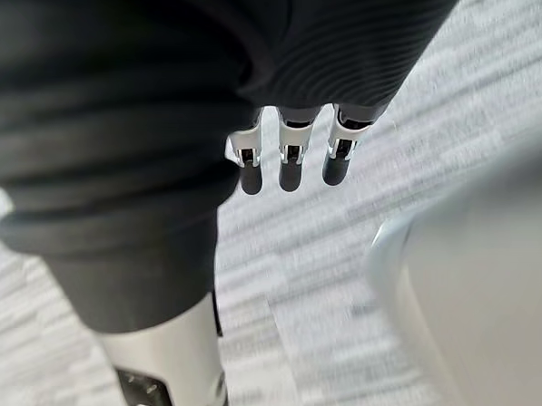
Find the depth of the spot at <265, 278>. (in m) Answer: 0.618 m
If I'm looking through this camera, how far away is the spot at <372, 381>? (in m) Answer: 0.522 m
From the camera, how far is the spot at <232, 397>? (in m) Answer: 0.634 m
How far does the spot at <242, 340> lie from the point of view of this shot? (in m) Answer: 0.632 m
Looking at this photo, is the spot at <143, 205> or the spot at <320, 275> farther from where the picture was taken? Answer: The spot at <320, 275>
